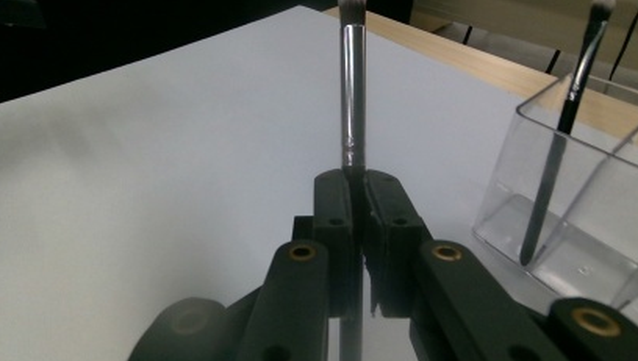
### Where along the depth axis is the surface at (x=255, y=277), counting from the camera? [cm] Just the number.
22.6

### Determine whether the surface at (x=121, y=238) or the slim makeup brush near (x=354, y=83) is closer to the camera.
slim makeup brush near (x=354, y=83)

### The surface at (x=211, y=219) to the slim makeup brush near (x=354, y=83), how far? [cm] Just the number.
19.7

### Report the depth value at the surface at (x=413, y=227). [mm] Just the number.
75

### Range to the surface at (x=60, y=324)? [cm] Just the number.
21.4

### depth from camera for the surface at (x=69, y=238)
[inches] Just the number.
10.3

